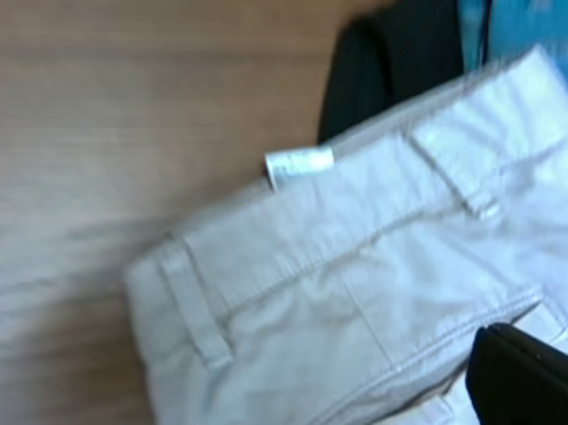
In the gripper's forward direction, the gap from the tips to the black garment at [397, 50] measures 8.6 inches.
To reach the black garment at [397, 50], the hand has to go right.
